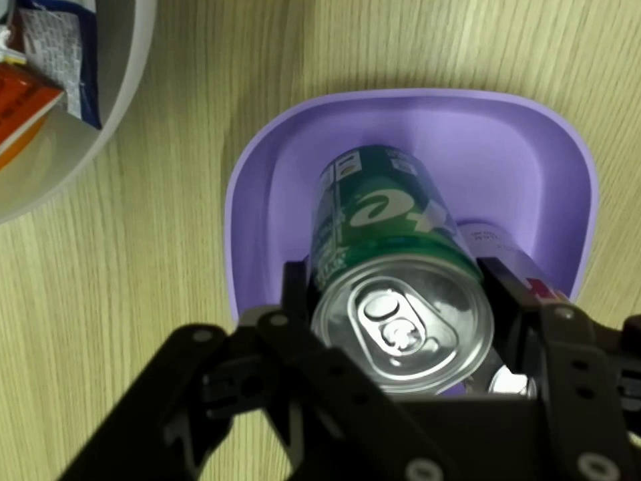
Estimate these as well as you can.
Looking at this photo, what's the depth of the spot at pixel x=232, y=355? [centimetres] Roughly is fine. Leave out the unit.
11
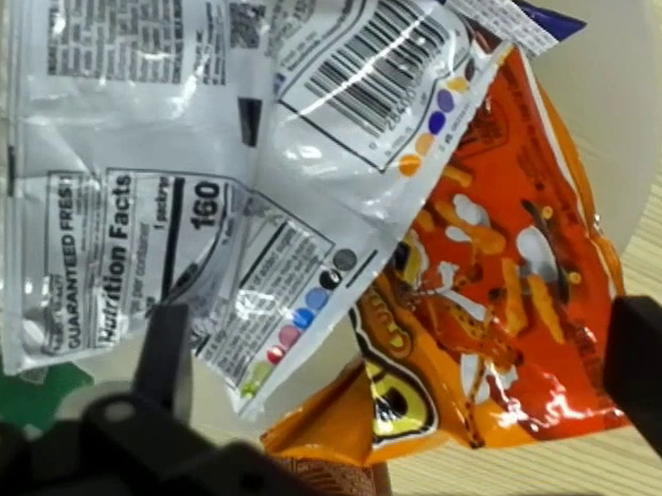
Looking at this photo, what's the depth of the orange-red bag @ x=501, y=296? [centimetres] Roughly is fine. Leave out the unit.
22
